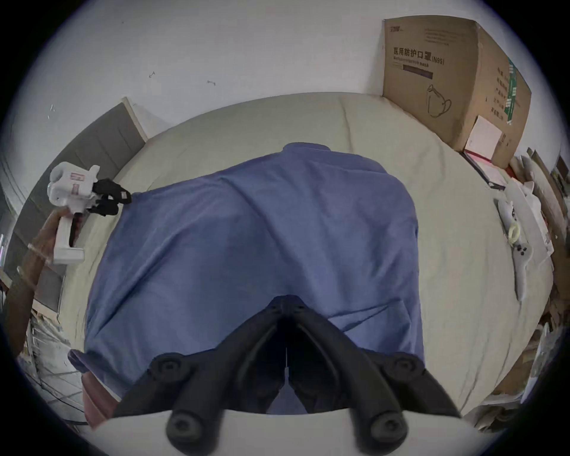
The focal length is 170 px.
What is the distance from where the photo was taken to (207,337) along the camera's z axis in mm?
148

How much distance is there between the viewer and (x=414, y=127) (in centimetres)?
38.3

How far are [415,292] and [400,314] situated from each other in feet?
0.10

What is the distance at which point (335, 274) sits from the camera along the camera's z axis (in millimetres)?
168

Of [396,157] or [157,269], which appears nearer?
[157,269]

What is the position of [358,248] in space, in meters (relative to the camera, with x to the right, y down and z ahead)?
(0.083, 0.023, 0.179)

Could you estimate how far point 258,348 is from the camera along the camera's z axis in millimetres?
61

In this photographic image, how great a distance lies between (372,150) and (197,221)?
0.37 metres

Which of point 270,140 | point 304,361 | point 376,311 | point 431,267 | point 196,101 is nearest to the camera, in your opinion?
point 304,361

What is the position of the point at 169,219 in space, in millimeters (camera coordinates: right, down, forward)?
(-206, -15, 254)

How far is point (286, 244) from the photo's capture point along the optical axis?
0.640 ft

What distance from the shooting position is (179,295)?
18.1cm

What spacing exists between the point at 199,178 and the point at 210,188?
58mm

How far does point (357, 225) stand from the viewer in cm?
19.3

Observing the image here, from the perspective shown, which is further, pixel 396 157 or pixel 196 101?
pixel 196 101

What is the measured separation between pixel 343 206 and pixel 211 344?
0.23m

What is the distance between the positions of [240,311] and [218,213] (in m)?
0.15

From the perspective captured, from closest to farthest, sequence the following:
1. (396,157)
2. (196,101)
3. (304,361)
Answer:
(304,361), (396,157), (196,101)

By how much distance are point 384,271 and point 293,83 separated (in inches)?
36.84

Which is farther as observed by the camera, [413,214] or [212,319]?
[413,214]

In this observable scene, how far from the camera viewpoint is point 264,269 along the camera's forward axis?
186 mm

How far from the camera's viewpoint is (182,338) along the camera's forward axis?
14.8cm

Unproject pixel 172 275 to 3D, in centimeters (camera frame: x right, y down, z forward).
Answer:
(-15.9, 6.6, 19.9)
